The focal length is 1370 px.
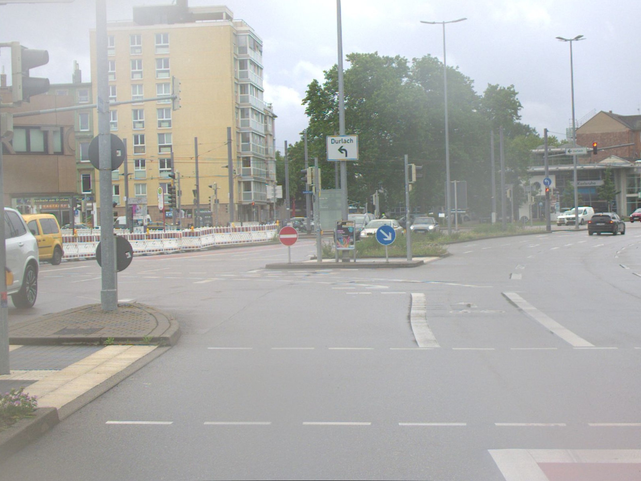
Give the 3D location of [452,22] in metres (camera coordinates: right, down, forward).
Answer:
(7.30, -12.01, 76.21)

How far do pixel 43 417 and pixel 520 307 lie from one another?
47.7 ft

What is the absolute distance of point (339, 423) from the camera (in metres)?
10.2

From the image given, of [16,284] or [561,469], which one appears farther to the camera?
[16,284]

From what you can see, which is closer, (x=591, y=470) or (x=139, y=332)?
(x=591, y=470)

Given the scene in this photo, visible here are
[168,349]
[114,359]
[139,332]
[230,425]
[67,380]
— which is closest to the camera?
[230,425]

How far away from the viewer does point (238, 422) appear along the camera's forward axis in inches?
412

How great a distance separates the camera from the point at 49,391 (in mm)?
11949

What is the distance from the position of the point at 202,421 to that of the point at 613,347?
287 inches

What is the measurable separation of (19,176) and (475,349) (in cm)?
5063

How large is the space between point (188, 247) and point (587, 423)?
5964cm

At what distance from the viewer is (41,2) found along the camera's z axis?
13.1 meters

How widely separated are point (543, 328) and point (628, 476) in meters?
10.7

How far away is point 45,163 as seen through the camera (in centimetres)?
6487

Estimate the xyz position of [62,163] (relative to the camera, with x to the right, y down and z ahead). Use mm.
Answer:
(-12309, -3649, 65449)

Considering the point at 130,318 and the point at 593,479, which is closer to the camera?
the point at 593,479

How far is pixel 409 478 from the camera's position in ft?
26.6

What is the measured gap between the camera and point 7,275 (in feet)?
71.5

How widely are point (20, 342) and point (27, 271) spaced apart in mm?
6699

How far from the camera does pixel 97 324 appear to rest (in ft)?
60.3

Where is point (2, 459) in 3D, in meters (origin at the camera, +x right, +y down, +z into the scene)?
(-1.92, 1.31, 8.26)

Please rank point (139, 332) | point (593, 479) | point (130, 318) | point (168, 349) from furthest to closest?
point (130, 318) > point (139, 332) > point (168, 349) > point (593, 479)

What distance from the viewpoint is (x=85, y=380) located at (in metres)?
12.9
